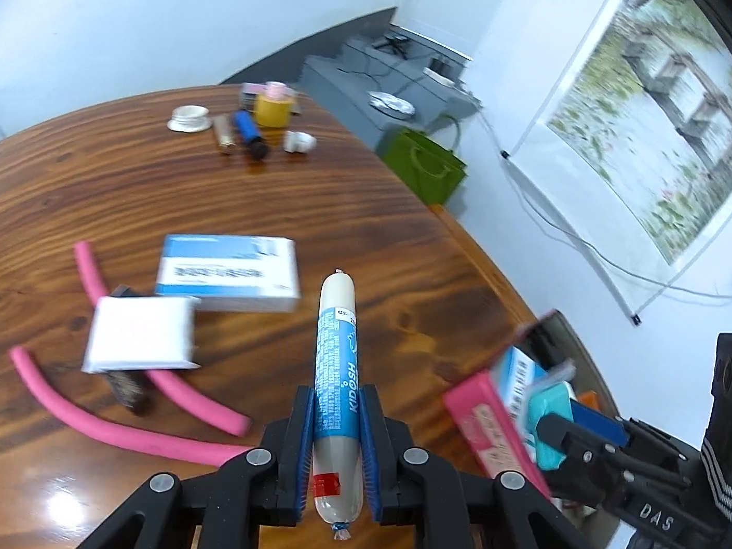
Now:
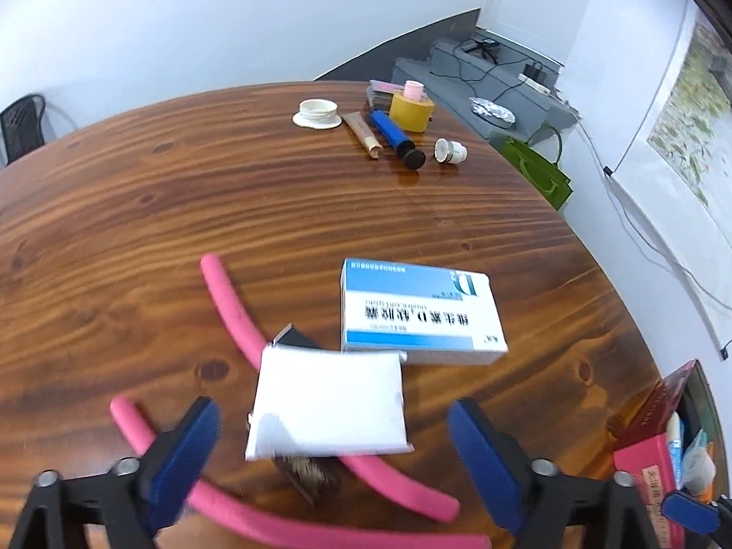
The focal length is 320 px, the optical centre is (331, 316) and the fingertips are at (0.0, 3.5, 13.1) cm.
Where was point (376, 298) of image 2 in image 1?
[186, 261]
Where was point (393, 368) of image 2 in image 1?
[180, 306]
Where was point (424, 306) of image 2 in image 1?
[225, 265]
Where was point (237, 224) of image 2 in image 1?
[108, 217]
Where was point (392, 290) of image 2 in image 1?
[200, 255]
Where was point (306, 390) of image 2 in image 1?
[122, 324]
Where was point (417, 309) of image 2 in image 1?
[218, 267]
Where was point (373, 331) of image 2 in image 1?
[178, 284]
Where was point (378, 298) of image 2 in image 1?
[187, 261]
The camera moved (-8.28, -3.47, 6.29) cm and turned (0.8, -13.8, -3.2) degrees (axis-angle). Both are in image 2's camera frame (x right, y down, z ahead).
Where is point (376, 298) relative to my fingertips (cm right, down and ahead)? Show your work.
In image 1: (186, 261)
Lens distortion: too large to triangulate
Depth ≈ 20.0 cm
Right of the camera = (x − centre x) × depth ÷ focal length = (376 − 331) × 20.0 ÷ 320 = 2.8 cm
Down from the camera = (y − centre y) × depth ÷ focal length = (298 − 316) × 20.0 ÷ 320 = -1.1 cm
From the fingertips = (right, down, depth) − fingertips = (2.8, -1.1, 20.0) − (0.0, 3.5, 13.1) = (2.8, -4.6, 6.9) cm
Between the fingers? no
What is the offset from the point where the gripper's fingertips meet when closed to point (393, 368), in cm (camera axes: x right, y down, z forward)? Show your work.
In image 1: (180, 306)
Lens distortion: too large to triangulate
Depth ≈ 16.2 cm
Right of the camera = (x − centre x) × depth ÷ focal length = (393 − 331) × 16.2 ÷ 320 = 3.1 cm
Down from the camera = (y − centre y) × depth ÷ focal length = (368 − 316) × 16.2 ÷ 320 = 2.6 cm
From the fingertips = (right, down, depth) − fingertips = (3.1, 2.6, 16.2) − (0.0, 3.5, 13.1) = (3.1, -0.9, 3.1) cm
Between the fingers? no
